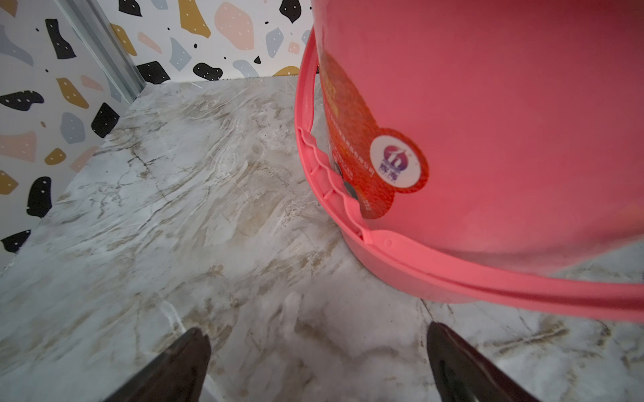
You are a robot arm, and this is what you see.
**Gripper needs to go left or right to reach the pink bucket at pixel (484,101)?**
right

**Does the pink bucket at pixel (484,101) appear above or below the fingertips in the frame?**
above

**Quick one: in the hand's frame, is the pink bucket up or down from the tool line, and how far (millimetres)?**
85mm up

